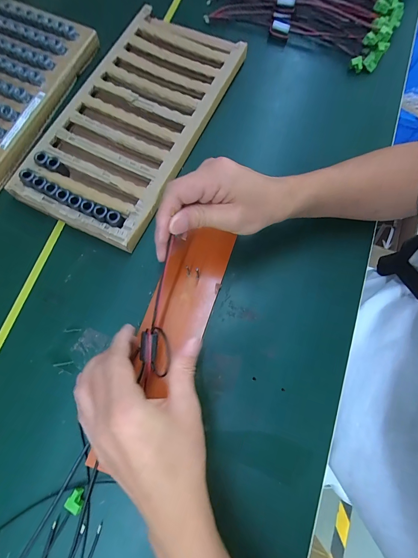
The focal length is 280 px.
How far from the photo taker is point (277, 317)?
1.146 feet

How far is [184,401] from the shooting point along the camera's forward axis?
23.0 cm

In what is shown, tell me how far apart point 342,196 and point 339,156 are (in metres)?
0.195

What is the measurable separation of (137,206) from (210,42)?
0.300m

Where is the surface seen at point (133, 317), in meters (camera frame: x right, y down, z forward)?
(-0.092, 0.048, 0.342)

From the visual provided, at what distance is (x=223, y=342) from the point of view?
0.334 meters

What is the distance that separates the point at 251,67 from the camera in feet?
1.471

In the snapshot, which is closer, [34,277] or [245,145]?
[34,277]

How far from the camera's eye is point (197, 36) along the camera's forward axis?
446mm

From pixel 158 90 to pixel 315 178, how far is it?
271mm

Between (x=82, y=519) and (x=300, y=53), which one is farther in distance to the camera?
(x=300, y=53)

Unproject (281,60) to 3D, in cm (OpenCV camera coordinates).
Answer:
(11.7, -34.8, 45.9)

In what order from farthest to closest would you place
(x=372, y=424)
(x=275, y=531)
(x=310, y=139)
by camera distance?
(x=310, y=139) → (x=372, y=424) → (x=275, y=531)

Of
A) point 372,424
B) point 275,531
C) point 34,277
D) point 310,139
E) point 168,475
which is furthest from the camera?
point 310,139

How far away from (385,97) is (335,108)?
79 mm

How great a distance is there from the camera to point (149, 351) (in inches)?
10.56

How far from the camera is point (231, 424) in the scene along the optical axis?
1.003 ft

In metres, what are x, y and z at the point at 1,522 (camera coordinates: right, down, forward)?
(-0.208, 0.245, 0.277)

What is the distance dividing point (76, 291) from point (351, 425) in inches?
14.41

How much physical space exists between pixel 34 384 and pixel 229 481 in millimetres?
241

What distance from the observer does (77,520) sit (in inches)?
10.86

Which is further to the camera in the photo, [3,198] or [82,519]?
[3,198]

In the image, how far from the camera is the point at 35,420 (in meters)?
0.306
